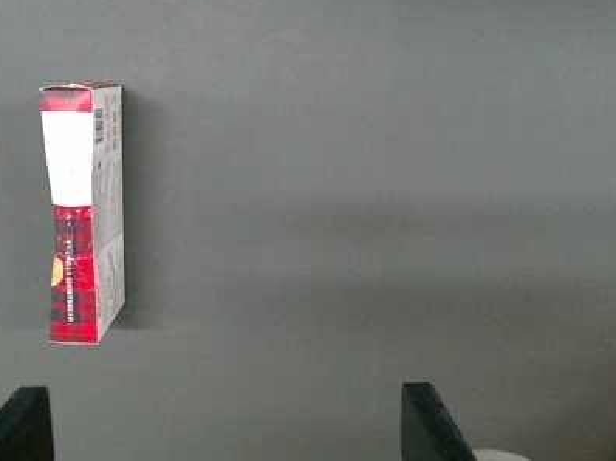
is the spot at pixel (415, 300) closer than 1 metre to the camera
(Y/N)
Y.

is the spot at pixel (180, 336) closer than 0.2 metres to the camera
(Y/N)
N.

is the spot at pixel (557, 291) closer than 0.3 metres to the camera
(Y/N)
N.

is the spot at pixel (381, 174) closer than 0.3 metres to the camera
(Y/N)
N.

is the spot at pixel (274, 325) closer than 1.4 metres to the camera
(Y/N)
Y.

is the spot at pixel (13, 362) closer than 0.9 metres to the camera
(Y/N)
Y.

